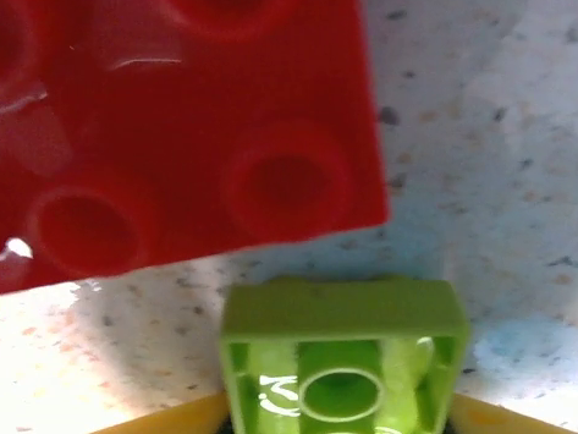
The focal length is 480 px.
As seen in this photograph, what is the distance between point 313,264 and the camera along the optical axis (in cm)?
7.0

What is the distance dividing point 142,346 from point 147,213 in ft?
0.153

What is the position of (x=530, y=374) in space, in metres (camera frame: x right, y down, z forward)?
(0.045, 0.029, 0.084)

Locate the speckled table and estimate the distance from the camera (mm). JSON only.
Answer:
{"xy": [573, 192], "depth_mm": 62}

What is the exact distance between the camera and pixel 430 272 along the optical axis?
70mm

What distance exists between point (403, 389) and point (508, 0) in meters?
0.056

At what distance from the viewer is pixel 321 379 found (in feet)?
0.233

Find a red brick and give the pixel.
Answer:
(147,108)

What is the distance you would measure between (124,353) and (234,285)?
2.9 cm

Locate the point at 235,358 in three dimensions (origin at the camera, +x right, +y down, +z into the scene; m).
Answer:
(-0.007, 0.019, 0.063)

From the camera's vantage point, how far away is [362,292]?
6.4 cm

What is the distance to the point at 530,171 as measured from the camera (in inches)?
2.37

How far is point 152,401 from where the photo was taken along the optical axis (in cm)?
8.9

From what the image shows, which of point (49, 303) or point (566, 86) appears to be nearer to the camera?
point (566, 86)

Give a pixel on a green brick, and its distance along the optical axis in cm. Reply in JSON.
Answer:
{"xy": [341, 352], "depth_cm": 6.4}

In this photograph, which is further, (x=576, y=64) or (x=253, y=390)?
(x=253, y=390)

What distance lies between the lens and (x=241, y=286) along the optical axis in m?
0.066

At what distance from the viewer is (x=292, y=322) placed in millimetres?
60

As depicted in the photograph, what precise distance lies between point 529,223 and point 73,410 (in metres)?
0.087
